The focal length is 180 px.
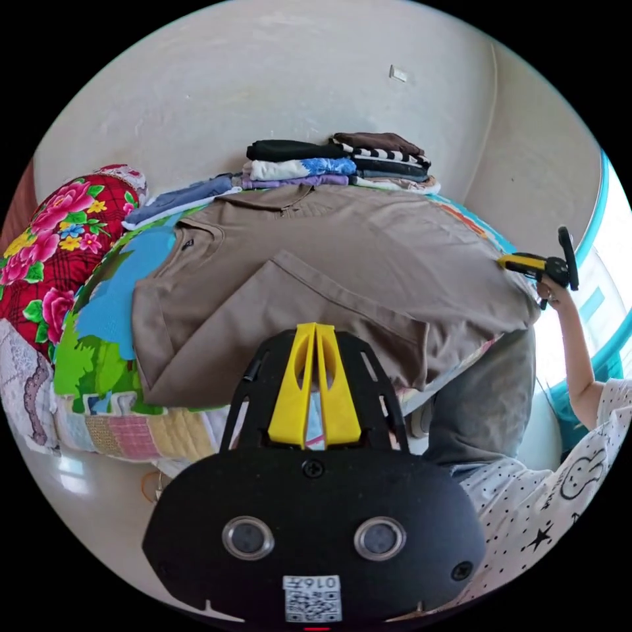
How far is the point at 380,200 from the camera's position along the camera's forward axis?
1.839 ft

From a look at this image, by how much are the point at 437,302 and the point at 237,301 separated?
31.7cm

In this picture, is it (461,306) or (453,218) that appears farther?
(453,218)

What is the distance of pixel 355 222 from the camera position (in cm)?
42.2

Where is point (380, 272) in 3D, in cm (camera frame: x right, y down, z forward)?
(10.7, -8.8, 30.5)

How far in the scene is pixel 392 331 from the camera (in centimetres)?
22.5

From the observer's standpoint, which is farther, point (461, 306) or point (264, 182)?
point (264, 182)

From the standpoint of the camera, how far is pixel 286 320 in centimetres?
23.4

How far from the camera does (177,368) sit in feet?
0.579

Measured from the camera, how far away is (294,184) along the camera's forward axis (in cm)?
64.4

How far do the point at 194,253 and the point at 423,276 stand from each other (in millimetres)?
465

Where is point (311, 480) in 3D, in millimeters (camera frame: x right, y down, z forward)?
(-2, 46, 42)

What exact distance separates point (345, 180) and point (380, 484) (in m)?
0.931

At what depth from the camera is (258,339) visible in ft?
0.703

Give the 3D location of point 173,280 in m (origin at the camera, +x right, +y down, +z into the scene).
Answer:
(-0.264, -0.077, 0.269)

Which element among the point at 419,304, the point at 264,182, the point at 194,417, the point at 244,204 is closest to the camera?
the point at 194,417

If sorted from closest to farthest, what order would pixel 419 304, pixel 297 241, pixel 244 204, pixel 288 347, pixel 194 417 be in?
pixel 288 347, pixel 194 417, pixel 419 304, pixel 297 241, pixel 244 204

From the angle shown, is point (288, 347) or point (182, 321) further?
point (182, 321)

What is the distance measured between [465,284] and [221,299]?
1.523 ft

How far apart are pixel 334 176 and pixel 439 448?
1.077m

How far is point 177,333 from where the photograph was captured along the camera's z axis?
8.35 inches

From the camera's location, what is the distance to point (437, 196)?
2.748 ft

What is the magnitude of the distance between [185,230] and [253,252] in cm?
27.4
